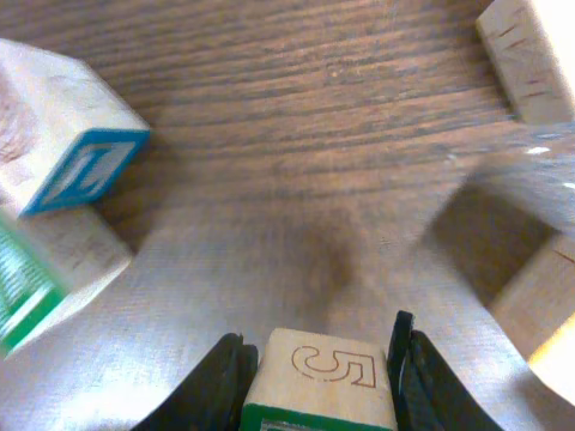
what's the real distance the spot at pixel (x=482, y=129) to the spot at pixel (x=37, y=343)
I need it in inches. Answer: 6.6 in
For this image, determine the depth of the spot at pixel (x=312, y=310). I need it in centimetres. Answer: 12.3 cm
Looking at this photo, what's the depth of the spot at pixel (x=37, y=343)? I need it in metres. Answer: 0.145 m
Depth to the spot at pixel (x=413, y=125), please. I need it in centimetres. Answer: 10.7 cm
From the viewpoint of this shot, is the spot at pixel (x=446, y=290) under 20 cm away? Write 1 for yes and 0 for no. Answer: 1
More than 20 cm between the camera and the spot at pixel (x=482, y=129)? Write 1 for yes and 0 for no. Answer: 0
